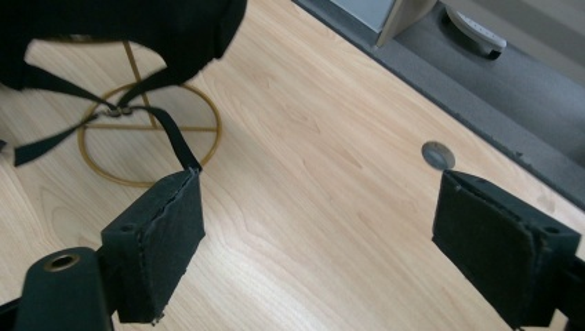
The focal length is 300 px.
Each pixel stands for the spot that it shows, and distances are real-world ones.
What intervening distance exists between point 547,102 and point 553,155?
35.2cm

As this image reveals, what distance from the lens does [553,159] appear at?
129.2 centimetres

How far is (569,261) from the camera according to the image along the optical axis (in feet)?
0.196

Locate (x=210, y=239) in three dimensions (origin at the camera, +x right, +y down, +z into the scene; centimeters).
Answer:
(-8.2, 7.5, 30.3)

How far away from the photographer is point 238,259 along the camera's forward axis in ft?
0.974

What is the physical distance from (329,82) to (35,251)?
1.301ft

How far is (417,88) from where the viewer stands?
1.389m

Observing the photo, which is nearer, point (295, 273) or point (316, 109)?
point (295, 273)

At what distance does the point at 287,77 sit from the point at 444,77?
131.0cm

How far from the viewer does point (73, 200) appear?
0.981 ft

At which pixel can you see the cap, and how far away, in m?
[130, 24], 0.181 m

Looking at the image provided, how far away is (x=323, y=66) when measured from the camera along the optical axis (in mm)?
466

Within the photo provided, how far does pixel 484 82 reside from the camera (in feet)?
4.919

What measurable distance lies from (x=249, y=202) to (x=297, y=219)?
5.6cm

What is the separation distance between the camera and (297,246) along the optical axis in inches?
12.36

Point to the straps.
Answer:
(177,137)

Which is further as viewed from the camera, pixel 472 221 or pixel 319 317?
pixel 319 317

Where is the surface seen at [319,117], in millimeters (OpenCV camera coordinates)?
(37, -64, 410)

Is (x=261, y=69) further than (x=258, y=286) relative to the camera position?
Yes
